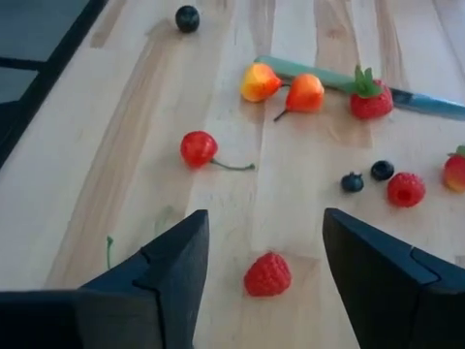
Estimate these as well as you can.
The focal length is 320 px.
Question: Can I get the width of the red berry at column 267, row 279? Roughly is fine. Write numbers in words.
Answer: One inch

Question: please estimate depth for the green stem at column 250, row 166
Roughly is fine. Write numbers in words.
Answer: Nine inches

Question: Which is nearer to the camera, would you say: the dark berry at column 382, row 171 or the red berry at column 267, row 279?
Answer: The red berry

